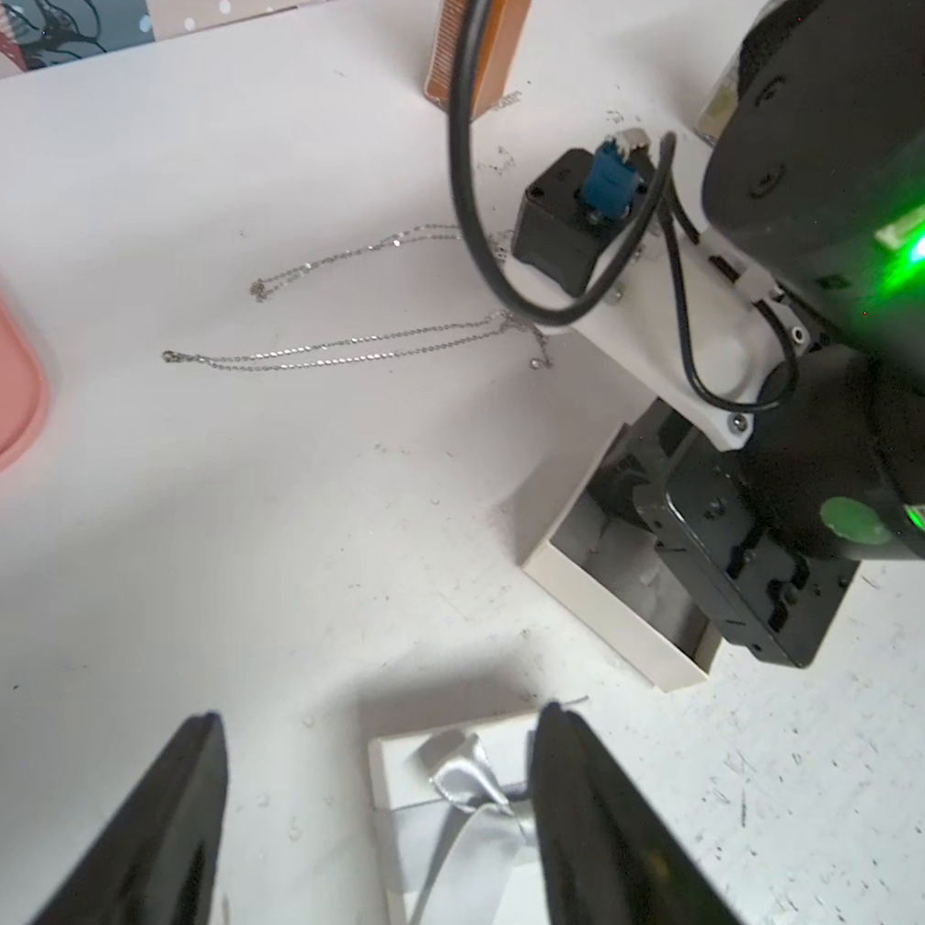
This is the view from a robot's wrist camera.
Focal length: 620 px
**Question:** Suppose two copies of the small white jewelry box near (616,611) slid sideways at the same speed in opposite directions. Which way, left or right, is the one that exits the photo last going?
**Answer:** left

**Question:** For the small white jewelry box near (616,611) to come early in a sideways sweep across the picture, which side should the sweep start on, right or left?
**Answer:** right

